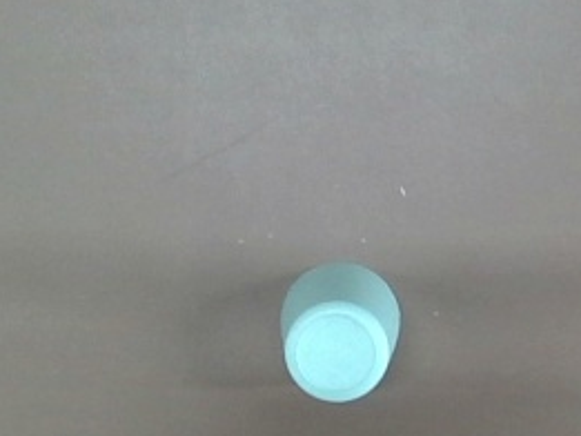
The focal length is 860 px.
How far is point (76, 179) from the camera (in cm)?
53.4
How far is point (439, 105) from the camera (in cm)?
52.5
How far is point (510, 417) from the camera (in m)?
0.558
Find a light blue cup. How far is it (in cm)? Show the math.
Location: (339, 308)
Opposite edges: (283, 332), (397, 332)
Size in the image = 397 − 283 = 114 px
Actual size ≈ 6.4 cm
Depth = focal length × actual size / size in the image = 860 × 6.4 / 114 = 48.3 cm
